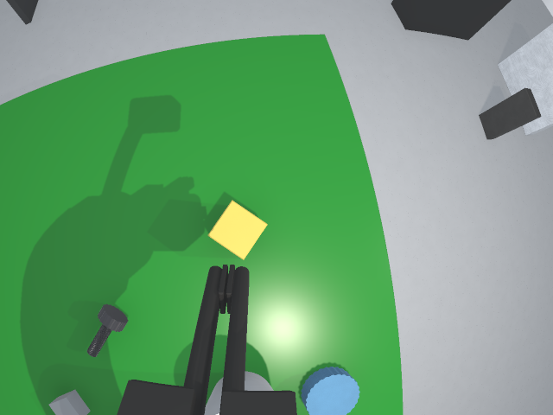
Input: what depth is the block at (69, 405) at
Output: 8.0 inches
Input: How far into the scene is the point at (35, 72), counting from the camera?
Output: 39.8 inches
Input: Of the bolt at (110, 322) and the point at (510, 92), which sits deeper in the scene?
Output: the point at (510, 92)
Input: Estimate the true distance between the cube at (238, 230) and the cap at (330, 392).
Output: 7.4 inches
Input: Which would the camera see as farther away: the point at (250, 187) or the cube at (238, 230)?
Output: the point at (250, 187)
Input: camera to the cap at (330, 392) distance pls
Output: 9.8 inches
